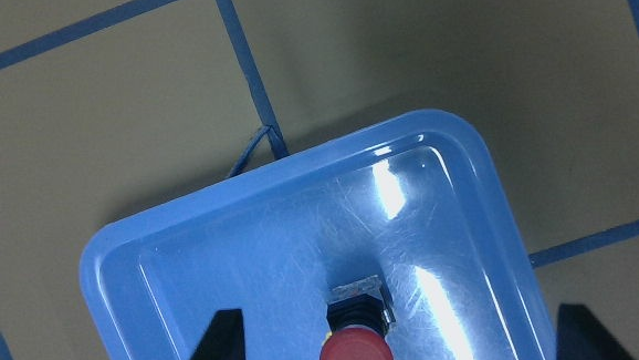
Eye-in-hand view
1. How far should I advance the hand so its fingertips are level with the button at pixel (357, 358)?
9.1 centimeters
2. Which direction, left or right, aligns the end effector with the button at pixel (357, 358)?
left
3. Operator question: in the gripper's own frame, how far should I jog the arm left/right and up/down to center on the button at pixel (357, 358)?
1.3 centimeters to the left, 6.6 centimeters down
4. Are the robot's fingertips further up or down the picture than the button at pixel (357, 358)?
up
